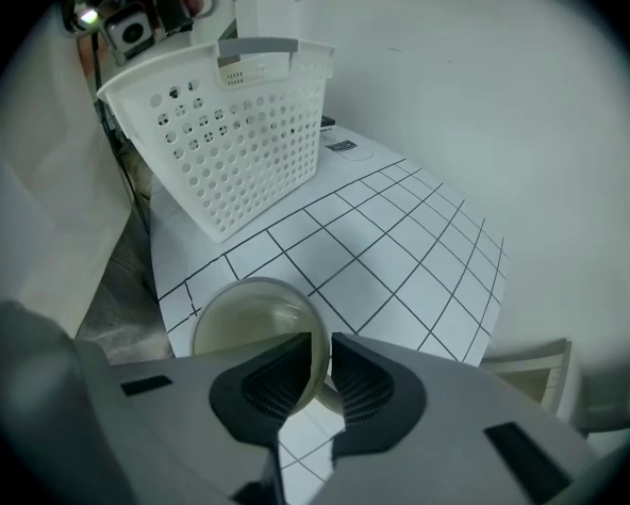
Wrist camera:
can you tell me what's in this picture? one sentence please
a two-fingered gripper is reaching over a white surface with a black grid, with a round, pale container near its fingertips and a white basket full of holes behind it.
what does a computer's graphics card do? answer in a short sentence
it renders the images that get shown on a display.
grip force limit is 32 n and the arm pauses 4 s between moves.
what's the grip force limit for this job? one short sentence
the grip force limit is 32 n.
What's the camera-distance offset of the point near (344, 146) beyond the white perforated basket near (247, 132)?
Approximately 0.24 m.
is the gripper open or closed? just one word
open
Camera distance of the spot at pixel (407, 281)?
Approximately 0.19 m.
Estimate the true distance between the white perforated basket near (247, 132) and the spot at pixel (407, 281).
Approximately 0.26 m.
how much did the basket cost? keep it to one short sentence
i can't tell the price of the basket from a photo.
Camera distance of the spot at pixel (242, 137)?
Approximately 0.14 m.
